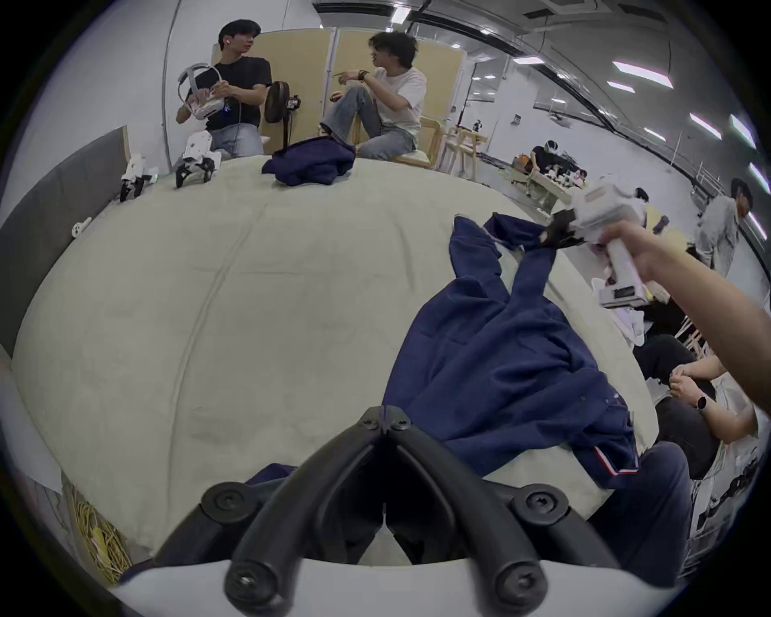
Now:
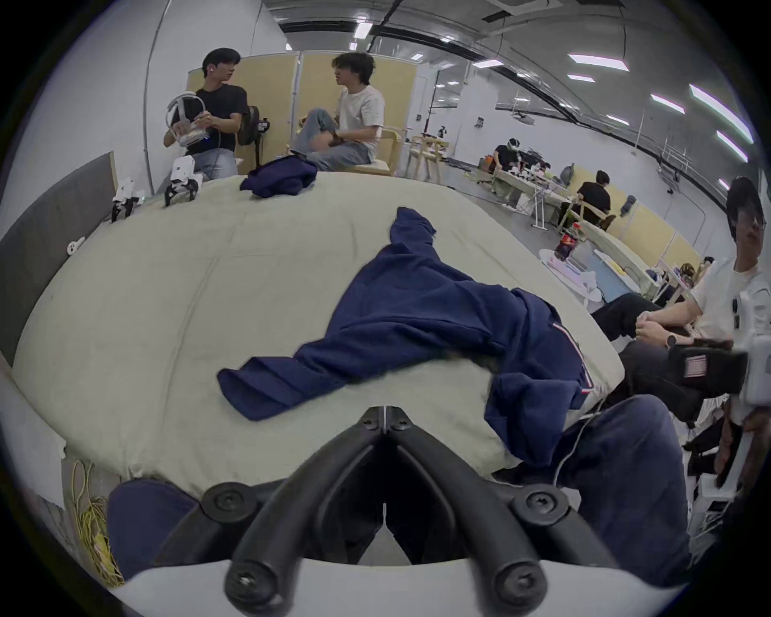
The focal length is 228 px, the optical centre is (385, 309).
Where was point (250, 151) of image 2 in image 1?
[278, 129]
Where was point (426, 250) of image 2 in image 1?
[497, 286]
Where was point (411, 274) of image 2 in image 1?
[484, 323]
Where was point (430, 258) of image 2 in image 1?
[506, 301]
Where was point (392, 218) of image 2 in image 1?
[449, 230]
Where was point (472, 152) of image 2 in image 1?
[506, 149]
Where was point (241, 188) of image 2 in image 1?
[263, 171]
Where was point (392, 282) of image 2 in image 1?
[464, 337]
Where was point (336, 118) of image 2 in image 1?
[374, 100]
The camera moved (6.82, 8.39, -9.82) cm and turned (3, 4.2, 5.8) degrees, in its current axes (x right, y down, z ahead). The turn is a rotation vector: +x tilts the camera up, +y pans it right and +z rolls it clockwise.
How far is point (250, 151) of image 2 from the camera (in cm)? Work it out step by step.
Same point in image 1: (278, 129)
Lens distortion: too large to triangulate
Estimated depth ≈ 135.9 cm
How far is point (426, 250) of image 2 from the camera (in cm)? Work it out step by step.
Same point in image 1: (497, 286)
Lens distortion: too large to triangulate
Estimated depth ≈ 44.6 cm
